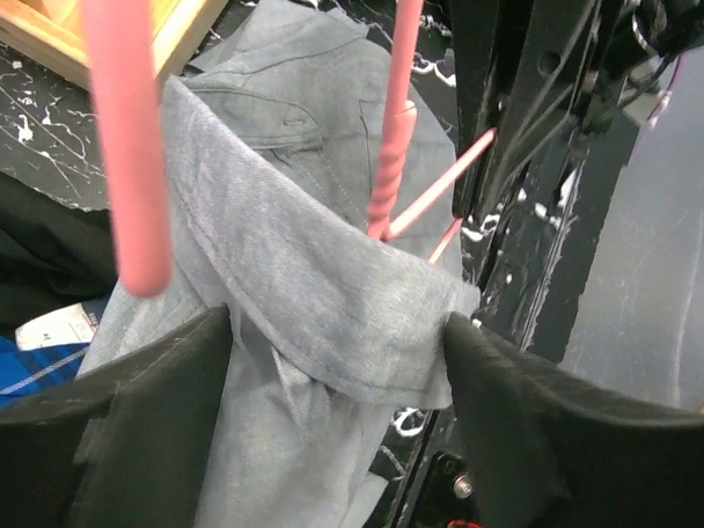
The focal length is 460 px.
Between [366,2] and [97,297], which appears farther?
[366,2]

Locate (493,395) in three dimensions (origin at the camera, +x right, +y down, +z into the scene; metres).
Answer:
(0.032, 0.030, 0.102)

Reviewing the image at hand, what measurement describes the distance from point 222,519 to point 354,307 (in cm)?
7.9

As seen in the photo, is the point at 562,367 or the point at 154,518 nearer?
the point at 154,518

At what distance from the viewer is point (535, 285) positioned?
0.493 meters

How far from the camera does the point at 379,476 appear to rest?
408 millimetres

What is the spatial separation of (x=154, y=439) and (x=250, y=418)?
0.179ft

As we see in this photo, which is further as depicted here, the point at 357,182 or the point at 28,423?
the point at 357,182

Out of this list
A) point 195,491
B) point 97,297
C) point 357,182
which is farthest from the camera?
point 357,182

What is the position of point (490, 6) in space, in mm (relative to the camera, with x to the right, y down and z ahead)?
(56, -104, 183)

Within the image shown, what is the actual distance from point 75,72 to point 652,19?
0.554m

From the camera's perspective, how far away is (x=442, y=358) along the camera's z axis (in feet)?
0.482

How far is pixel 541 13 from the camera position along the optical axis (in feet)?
0.576

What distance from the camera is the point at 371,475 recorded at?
1.326 ft

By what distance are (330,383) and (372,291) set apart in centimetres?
3.1

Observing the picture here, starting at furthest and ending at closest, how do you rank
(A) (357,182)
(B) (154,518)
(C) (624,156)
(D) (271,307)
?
1. (C) (624,156)
2. (A) (357,182)
3. (D) (271,307)
4. (B) (154,518)

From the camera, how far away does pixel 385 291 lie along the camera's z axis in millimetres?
129

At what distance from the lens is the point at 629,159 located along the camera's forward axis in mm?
563

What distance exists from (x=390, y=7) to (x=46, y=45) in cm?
32.0

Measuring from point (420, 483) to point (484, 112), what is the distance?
0.350 metres

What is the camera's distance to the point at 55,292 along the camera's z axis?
264 mm

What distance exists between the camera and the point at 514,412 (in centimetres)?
9.0

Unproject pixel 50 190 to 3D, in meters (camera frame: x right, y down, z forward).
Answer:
(-0.236, -0.058, 0.346)
